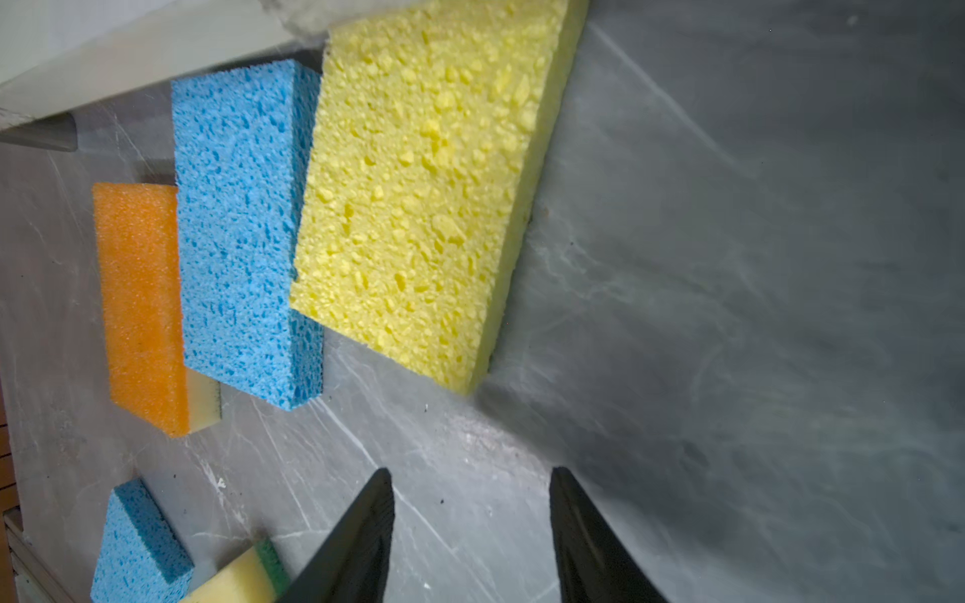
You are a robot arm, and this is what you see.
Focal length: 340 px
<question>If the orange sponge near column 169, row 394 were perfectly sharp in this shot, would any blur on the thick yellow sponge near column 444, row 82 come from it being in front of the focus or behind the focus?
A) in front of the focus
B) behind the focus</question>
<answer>A</answer>
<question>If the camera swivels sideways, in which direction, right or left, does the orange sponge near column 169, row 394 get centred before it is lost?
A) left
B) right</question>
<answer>A</answer>
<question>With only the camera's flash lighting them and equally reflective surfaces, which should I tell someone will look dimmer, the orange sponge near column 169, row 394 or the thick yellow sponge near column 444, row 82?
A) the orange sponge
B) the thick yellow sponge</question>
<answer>A</answer>
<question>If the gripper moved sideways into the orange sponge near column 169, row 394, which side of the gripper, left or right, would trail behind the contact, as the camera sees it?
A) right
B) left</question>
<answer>A</answer>
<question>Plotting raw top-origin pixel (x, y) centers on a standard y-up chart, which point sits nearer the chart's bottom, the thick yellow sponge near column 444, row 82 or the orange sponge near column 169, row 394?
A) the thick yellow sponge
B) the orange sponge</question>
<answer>A</answer>
